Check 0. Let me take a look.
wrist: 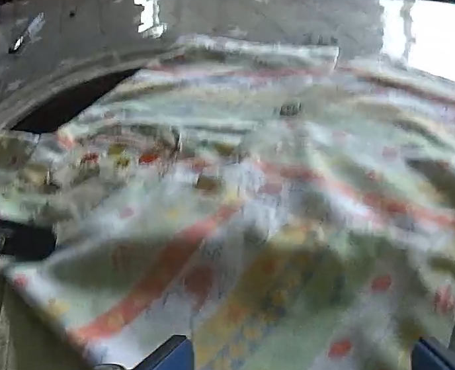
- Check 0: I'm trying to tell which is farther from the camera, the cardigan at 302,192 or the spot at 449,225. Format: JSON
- {"value": "cardigan at 302,192"}
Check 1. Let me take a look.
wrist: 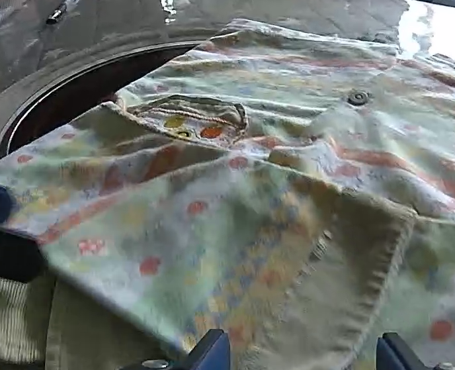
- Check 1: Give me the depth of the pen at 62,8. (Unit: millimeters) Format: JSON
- {"value_mm": 578}
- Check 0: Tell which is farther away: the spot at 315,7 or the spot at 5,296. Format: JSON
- {"value": "spot at 315,7"}
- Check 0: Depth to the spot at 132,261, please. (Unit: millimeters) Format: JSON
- {"value_mm": 226}
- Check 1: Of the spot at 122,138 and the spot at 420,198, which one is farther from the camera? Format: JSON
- {"value": "spot at 122,138"}
